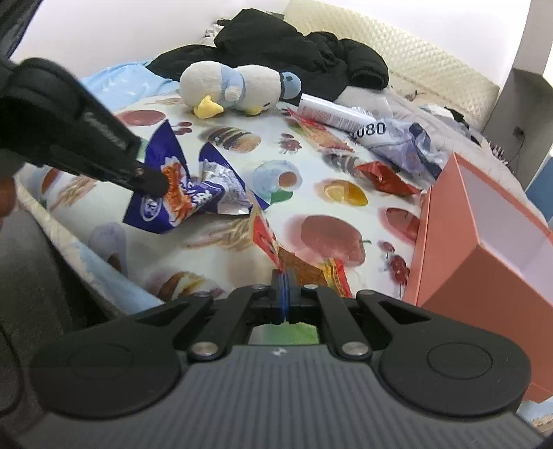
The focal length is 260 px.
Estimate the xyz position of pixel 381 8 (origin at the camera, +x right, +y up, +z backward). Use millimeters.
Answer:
(789, 1598, -1389)

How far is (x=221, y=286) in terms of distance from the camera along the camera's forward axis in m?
0.212

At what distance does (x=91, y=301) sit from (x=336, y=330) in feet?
0.876

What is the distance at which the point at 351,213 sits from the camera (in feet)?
1.155

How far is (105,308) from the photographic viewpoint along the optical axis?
0.665ft

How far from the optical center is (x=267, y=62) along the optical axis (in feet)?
2.139

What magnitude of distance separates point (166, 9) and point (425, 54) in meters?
1.830

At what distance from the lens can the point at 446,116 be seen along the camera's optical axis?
108.2 cm

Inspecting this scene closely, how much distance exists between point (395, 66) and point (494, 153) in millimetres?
1094

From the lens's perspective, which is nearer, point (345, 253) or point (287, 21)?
point (345, 253)

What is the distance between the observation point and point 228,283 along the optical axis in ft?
0.709

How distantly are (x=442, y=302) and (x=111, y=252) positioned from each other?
12.17 inches

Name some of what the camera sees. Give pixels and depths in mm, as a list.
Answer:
- red packet (383, 176): 422 mm

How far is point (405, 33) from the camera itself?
4.577ft

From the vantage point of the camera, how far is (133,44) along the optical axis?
1054 millimetres

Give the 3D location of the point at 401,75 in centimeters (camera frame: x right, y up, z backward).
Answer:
(92.3, 105.5, -157.9)

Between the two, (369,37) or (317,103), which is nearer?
(317,103)

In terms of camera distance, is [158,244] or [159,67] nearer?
[158,244]
